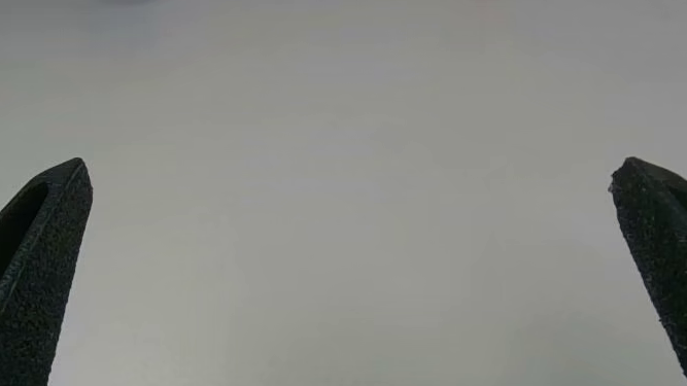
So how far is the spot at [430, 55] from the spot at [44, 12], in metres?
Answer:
0.296 m
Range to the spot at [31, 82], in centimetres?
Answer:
41.9 cm
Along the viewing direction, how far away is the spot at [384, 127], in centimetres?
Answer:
37.2 cm
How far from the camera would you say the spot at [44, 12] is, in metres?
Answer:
0.496 m
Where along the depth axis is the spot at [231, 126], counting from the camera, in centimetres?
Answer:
37.7 cm
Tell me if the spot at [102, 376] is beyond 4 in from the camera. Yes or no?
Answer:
yes
